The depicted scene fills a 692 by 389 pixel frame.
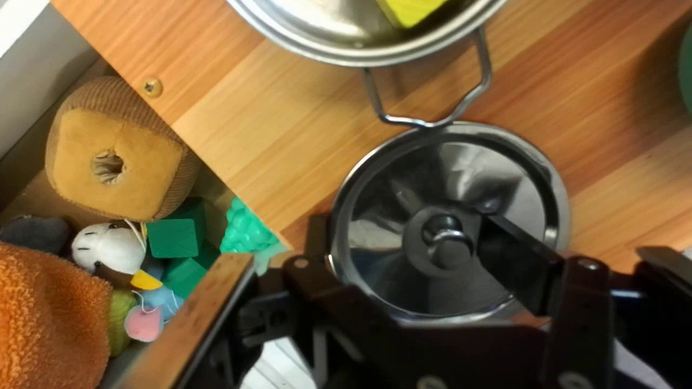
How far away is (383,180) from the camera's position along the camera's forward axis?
0.159m

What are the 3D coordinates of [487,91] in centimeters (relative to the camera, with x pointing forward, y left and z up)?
(14.7, -5.3, 3.8)

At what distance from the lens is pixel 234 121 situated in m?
0.156

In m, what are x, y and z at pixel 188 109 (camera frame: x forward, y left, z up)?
(0.155, 0.061, 0.033)

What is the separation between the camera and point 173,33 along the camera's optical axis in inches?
5.70

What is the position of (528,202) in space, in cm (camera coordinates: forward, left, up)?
(15.9, -7.3, -0.3)

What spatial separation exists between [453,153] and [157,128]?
5.72 inches

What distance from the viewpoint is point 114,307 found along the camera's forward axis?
0.829 feet

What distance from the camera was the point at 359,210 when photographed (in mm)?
163

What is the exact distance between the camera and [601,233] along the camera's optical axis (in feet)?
0.537

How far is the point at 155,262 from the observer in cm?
27.2

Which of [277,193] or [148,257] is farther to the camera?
[148,257]

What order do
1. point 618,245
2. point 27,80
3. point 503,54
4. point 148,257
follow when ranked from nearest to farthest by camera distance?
point 503,54
point 618,245
point 27,80
point 148,257

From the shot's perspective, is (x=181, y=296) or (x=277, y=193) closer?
(x=277, y=193)

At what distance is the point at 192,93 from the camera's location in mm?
153

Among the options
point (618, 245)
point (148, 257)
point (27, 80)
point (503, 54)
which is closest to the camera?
point (503, 54)

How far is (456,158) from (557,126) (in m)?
0.039

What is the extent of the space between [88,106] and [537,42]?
0.198m

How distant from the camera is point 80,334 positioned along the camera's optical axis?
233 mm

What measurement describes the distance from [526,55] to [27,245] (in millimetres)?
300

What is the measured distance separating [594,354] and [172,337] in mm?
87

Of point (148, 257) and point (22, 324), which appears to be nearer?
point (22, 324)

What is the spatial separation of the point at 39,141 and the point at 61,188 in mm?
75
